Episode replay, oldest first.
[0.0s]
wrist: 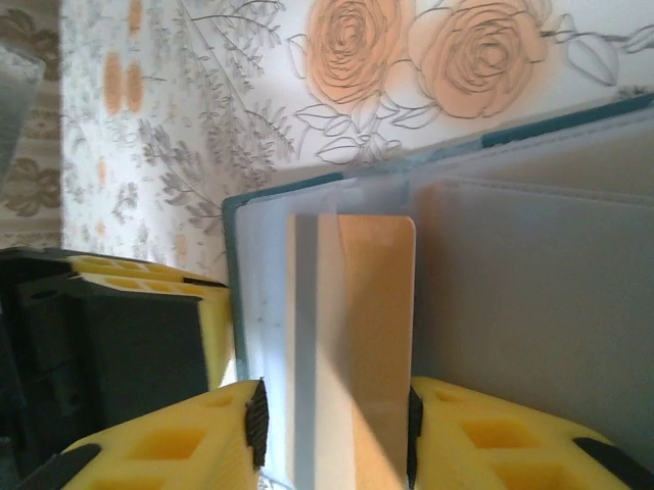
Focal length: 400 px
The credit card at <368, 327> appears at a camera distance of eighty-eight millimetres.
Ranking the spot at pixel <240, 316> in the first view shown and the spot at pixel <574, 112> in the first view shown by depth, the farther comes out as the spot at pixel <240, 316> in the first view shown.
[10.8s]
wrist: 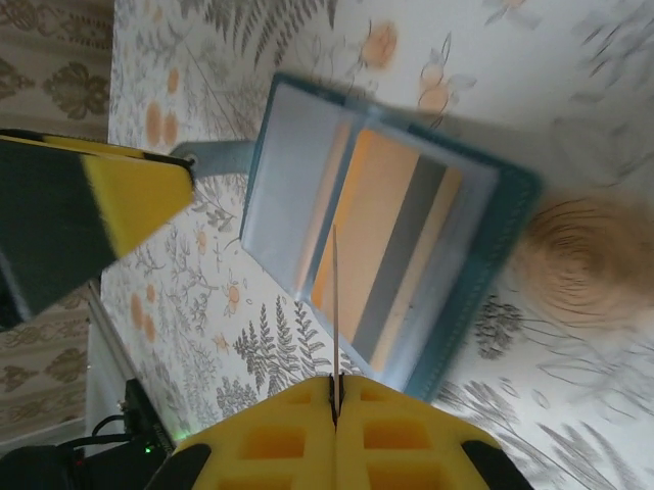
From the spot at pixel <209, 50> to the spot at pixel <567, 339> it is two hundred seventy-five millimetres.
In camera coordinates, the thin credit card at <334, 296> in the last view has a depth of one hundred eighty-one millimetres.
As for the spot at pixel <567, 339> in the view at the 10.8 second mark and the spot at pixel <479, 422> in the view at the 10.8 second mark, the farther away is the spot at pixel <479, 422> in the view at the 10.8 second mark.
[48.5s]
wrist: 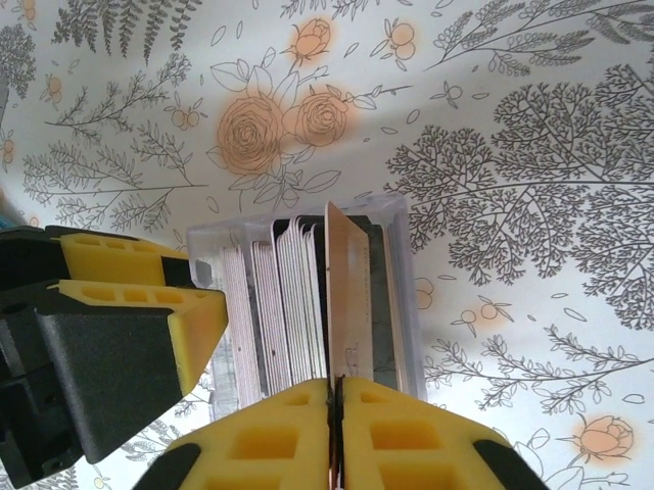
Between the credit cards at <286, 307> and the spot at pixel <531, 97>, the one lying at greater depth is the spot at pixel <531, 97>.
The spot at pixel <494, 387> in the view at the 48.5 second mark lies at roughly one hundred seventy-six millimetres from the camera.
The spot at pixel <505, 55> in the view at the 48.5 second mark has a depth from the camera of one hundred sixty-six millimetres.
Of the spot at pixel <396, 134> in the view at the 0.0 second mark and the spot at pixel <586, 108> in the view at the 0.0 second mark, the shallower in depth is the spot at pixel <586, 108> in the view at the 0.0 second mark.
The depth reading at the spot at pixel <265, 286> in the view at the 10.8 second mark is two hundred forty-five millimetres.
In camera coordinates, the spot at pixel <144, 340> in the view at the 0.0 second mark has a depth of one hundred nineteen millimetres.
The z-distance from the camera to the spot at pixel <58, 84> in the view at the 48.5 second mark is two hundred fifty-nine millimetres.
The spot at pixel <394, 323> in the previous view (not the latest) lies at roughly one hundred fifty-three millimetres from the camera.
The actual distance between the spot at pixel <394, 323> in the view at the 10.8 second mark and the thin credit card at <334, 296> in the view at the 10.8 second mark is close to thirty-seven millimetres.
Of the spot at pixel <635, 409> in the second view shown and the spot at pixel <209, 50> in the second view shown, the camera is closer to the spot at pixel <635, 409> in the second view shown.
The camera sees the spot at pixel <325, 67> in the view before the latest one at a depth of one hundred ninety-three millimetres.
